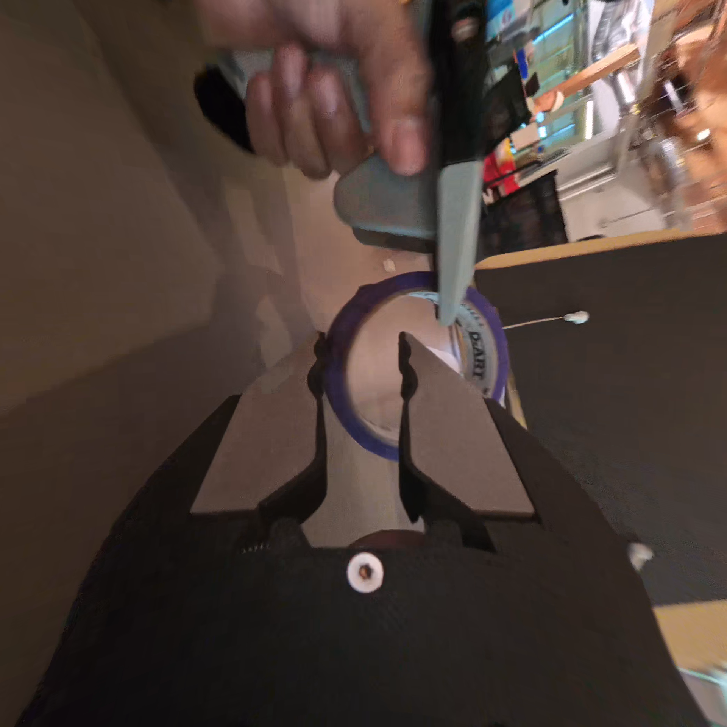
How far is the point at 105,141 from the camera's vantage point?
130mm

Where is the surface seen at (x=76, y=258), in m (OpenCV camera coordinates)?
(-0.108, -0.039, 0.115)

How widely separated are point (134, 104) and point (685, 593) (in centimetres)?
46.8

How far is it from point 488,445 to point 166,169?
189 mm

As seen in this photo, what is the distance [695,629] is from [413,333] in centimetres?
33.2

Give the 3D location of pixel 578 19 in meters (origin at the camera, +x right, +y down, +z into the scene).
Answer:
(3.428, -5.487, 4.865)

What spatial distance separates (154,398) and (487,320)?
152 millimetres

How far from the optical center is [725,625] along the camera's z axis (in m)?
0.228

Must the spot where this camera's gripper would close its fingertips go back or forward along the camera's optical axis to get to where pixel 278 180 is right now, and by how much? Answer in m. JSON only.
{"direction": "forward", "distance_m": 0.066}

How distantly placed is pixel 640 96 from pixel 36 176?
7.419 m

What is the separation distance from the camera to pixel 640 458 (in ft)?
0.804

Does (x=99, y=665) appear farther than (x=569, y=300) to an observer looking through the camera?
No

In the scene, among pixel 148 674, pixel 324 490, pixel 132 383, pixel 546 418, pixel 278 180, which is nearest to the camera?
pixel 148 674

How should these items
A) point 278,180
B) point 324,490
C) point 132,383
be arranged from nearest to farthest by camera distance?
point 324,490 < point 132,383 < point 278,180

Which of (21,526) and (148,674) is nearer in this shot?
(148,674)

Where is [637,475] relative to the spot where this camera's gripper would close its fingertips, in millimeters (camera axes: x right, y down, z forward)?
(220, 104, 91)

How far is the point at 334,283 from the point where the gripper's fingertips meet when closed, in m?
0.114

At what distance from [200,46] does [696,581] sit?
1.645ft

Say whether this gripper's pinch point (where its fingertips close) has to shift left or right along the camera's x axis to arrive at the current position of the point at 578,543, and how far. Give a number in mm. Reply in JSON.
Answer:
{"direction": "right", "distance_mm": 41}

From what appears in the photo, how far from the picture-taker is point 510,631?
0.044 meters

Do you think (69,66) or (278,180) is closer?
(69,66)

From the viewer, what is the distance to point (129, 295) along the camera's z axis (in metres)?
0.127

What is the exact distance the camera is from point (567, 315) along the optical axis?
249 millimetres

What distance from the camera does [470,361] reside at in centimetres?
16.2

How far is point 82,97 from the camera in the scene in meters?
0.126

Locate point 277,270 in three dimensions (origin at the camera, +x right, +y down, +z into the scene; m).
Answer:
(-0.056, -0.061, 0.200)

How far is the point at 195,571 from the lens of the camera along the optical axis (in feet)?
0.174
